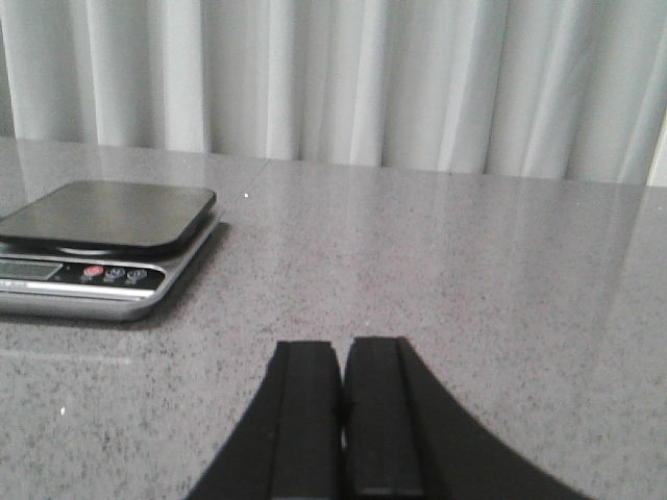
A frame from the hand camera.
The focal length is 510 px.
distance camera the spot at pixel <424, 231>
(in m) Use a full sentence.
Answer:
From the lens, the spot at pixel <424, 231> is about 0.527m away.
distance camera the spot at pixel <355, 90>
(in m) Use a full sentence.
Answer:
From the lens, the spot at pixel <355, 90> is about 0.757m away.
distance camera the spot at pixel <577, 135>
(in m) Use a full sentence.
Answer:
From the lens, the spot at pixel <577, 135> is about 0.771m away.
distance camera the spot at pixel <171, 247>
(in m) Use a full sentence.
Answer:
From the lens, the spot at pixel <171, 247> is about 0.365m away.
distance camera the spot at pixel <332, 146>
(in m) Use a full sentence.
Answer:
From the lens, the spot at pixel <332, 146> is about 0.796m away.
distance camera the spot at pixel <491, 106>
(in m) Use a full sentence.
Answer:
From the lens, the spot at pixel <491, 106> is about 0.753m away.
